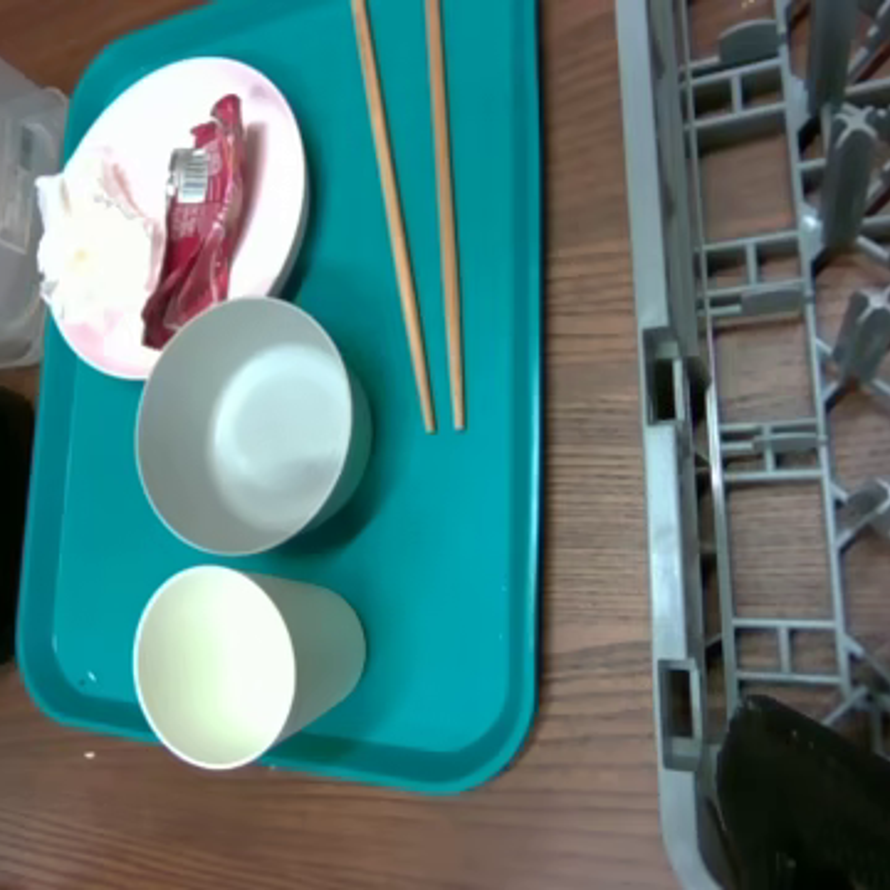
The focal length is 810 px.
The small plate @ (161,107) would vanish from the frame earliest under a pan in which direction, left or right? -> Right
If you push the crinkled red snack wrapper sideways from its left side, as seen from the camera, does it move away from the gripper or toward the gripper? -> Toward the gripper
